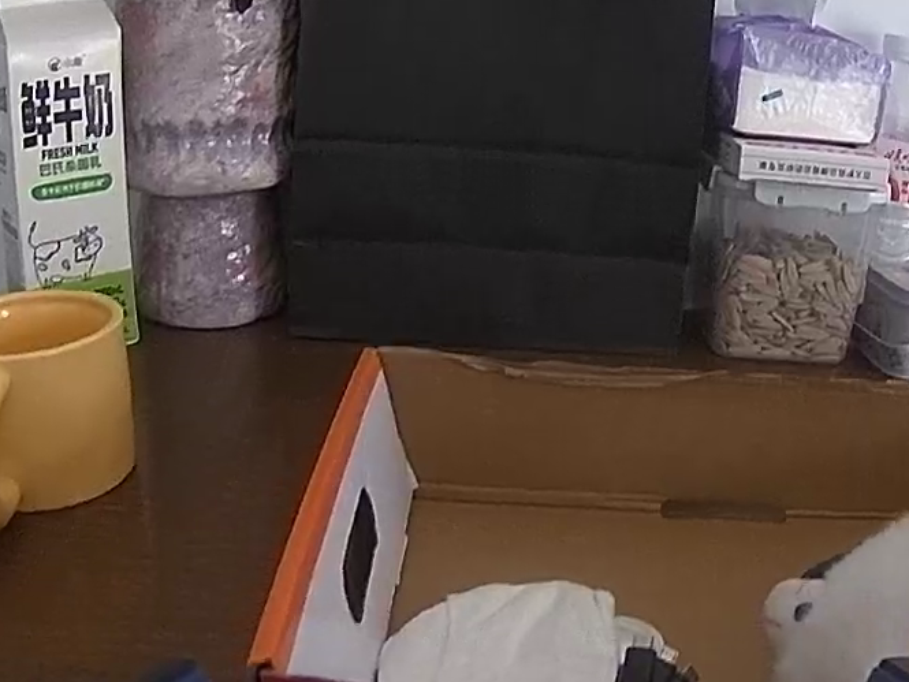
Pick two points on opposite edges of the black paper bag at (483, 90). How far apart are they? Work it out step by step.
Actual span ~ 25.7 cm
Opposite edges: (295, 78), (712, 105)
Span in pixels = sqrt((712 - 295)**2 + (105 - 78)**2) = 418 px
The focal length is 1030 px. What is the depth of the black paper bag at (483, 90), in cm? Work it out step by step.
Depth = focal length * actual span / span in pixels = 1030 * 25.7 / 418 = 63.3 cm
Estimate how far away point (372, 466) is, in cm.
38.6
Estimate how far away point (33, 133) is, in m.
0.528
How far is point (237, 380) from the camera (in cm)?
57.9
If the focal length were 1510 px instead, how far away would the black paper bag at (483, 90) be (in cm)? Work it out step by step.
Depth = focal length * actual span / span in pixels = 1510 * 25.7 / 418 = 92.8 cm
